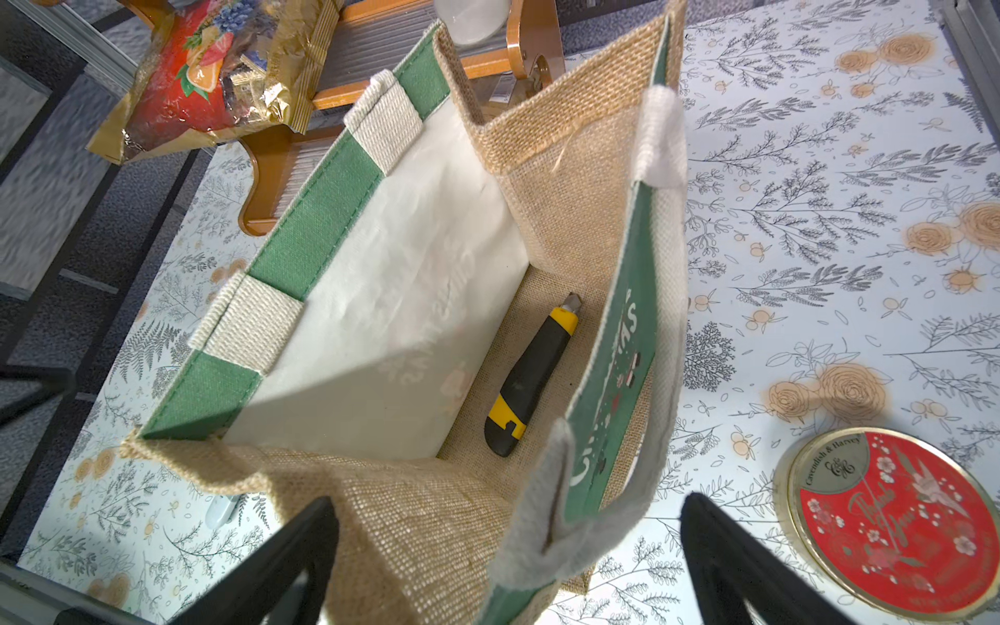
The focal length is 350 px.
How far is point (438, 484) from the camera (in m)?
0.205
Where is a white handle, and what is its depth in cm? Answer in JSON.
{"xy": [545, 514], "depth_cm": 9.1}
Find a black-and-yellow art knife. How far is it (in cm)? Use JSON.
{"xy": [532, 373], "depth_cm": 34.3}
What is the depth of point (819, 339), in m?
0.290
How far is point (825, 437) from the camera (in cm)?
23.6
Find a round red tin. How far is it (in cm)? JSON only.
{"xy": [891, 519], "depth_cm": 21.4}
